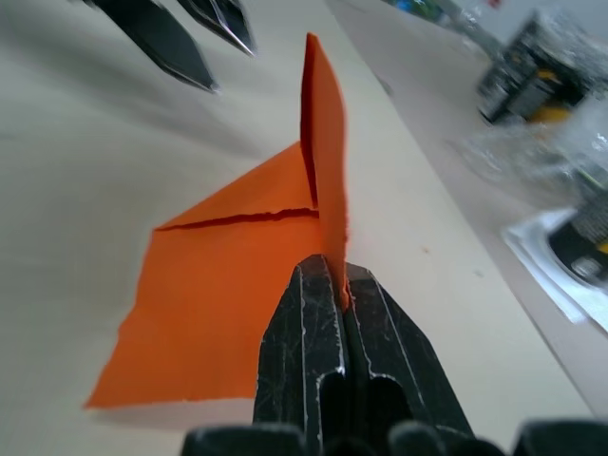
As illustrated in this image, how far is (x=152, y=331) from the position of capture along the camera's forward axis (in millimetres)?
128

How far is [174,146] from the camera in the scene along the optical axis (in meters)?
0.189

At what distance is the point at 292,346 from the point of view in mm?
62

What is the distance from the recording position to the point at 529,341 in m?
0.213

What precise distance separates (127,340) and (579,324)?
0.896ft

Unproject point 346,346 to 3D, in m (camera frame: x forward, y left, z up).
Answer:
(0.062, -0.007, -0.020)

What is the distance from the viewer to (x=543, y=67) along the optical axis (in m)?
0.392

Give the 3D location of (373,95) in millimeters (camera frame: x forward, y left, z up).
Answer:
(346, -63, 122)

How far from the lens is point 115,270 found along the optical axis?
0.142m

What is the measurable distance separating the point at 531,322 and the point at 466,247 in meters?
0.058

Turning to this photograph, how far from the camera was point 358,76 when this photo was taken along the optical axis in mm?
361

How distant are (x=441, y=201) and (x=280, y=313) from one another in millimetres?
230

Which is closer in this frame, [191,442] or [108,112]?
[191,442]

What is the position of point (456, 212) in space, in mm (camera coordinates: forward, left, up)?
(269, -108, 10)

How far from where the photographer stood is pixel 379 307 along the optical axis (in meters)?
0.070

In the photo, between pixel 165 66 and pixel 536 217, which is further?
pixel 536 217

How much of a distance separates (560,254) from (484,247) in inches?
2.89

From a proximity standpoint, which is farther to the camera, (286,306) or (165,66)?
(165,66)

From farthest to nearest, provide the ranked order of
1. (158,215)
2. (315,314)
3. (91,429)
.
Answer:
1. (158,215)
2. (91,429)
3. (315,314)

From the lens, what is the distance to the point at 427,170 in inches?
11.51

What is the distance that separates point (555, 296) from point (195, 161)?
0.251 meters

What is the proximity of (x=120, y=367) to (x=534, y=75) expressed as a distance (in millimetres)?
462

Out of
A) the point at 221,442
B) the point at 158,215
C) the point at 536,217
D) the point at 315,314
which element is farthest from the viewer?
the point at 536,217
